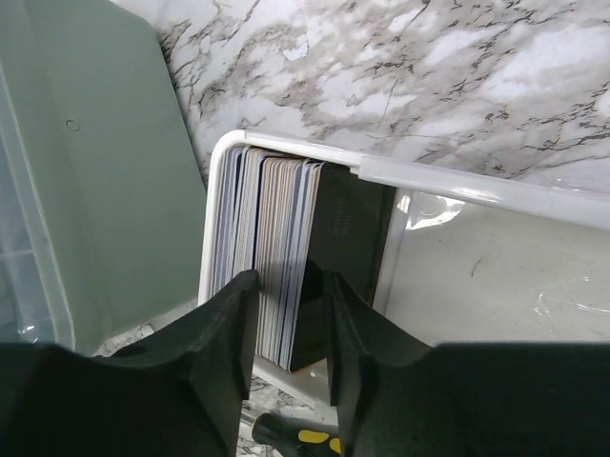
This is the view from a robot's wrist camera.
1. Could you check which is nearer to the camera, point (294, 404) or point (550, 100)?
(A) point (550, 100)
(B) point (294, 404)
A
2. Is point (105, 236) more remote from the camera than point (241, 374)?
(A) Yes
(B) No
A
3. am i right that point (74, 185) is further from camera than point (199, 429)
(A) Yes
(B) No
A
